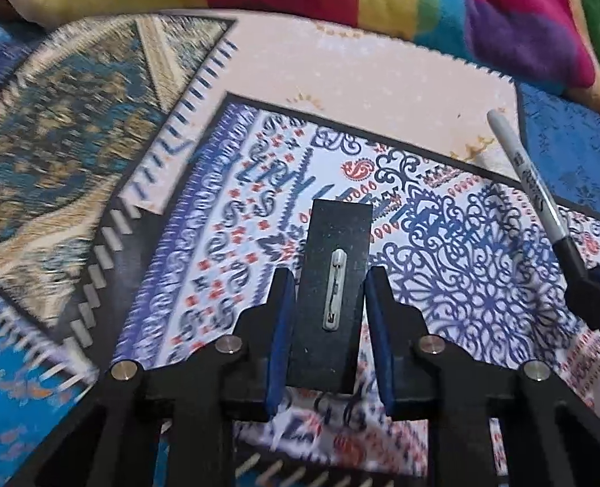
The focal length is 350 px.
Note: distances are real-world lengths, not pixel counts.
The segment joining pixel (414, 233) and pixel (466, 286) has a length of 39 mm.
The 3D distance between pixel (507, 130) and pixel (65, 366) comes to 262 mm.
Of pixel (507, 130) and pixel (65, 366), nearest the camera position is pixel (65, 366).
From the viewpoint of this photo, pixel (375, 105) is 197 mm away.
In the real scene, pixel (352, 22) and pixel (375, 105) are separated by 127 mm, point to point.
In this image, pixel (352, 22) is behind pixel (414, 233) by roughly 91 mm.
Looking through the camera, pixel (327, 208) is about 140 mm away.
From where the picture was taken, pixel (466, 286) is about 161 mm away.
